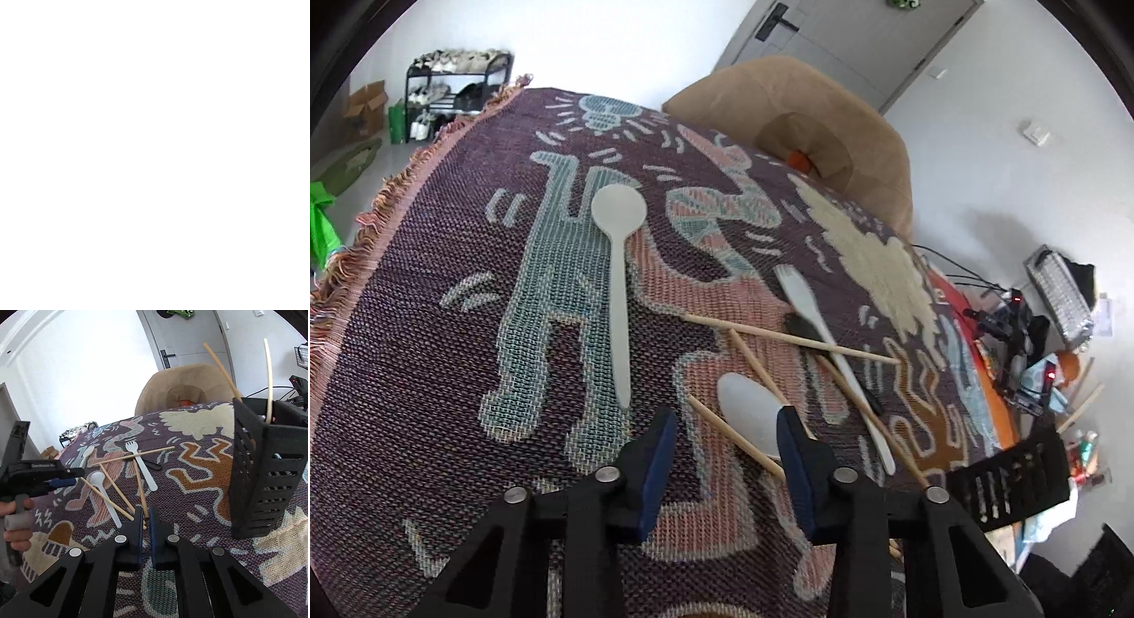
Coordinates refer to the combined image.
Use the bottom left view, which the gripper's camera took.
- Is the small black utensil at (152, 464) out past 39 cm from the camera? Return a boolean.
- false
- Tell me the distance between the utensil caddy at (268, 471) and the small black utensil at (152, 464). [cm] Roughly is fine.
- 21 cm
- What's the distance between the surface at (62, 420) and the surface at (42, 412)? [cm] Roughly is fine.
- 46 cm
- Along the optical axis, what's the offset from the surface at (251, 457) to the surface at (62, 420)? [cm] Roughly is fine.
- 175 cm
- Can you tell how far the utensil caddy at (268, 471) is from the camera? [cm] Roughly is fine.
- 7 cm
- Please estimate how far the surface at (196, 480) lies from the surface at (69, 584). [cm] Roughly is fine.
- 20 cm
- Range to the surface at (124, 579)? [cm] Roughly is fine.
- 11 cm
